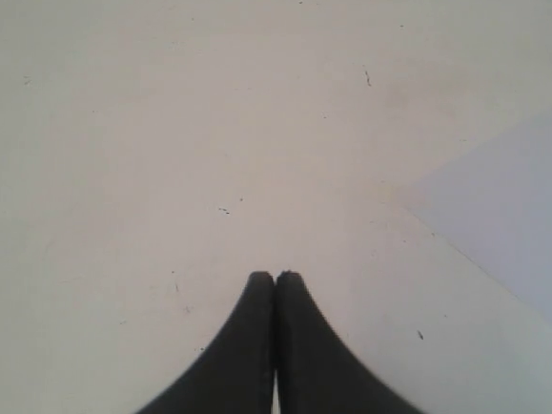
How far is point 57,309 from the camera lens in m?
0.26

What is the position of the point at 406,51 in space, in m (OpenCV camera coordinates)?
(0.136, -0.161, 0.485)

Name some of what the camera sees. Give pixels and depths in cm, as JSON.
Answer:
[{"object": "paper", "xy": [510, 212], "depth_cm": 32.5}]

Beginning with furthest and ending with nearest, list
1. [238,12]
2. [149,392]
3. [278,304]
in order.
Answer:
1. [238,12]
2. [149,392]
3. [278,304]

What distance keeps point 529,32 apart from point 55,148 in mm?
508

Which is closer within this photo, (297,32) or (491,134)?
(491,134)

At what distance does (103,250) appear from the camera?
0.953 ft

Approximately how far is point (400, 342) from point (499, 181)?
162 mm

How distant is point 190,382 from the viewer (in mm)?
73

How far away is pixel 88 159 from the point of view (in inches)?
13.73

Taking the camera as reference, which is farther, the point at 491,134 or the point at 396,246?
the point at 491,134

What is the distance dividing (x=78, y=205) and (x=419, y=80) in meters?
0.32

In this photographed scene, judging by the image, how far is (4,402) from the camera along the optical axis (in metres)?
0.23

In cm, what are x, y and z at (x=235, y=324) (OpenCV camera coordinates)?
(-0.8, 2.2, 9.1)

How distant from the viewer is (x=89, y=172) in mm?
340

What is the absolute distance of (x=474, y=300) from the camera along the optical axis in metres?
0.28

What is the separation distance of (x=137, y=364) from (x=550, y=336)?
22.0 cm

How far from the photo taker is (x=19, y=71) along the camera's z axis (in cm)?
43.0
